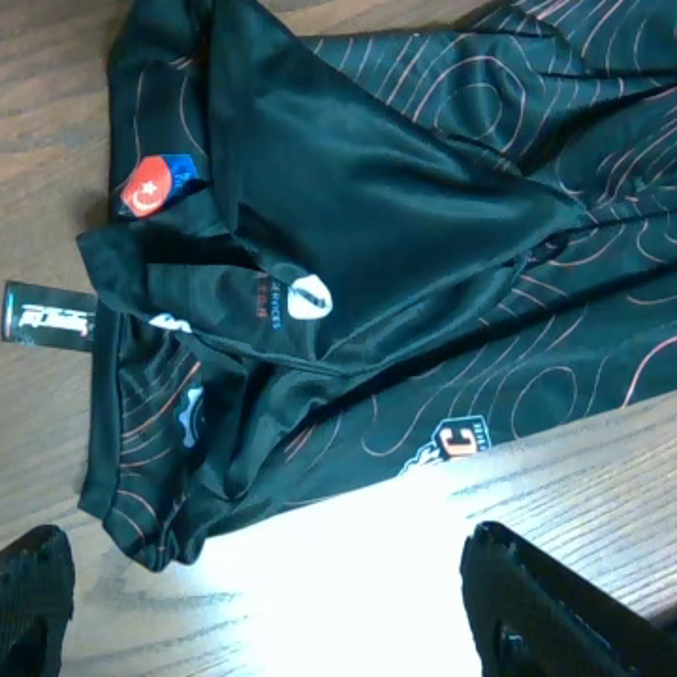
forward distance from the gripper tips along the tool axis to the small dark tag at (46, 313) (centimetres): 21.3
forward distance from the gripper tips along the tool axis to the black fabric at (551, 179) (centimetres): 25.0
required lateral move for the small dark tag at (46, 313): left
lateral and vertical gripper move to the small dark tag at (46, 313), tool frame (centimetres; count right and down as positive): -11.3, 5.2
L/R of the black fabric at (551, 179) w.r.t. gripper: right
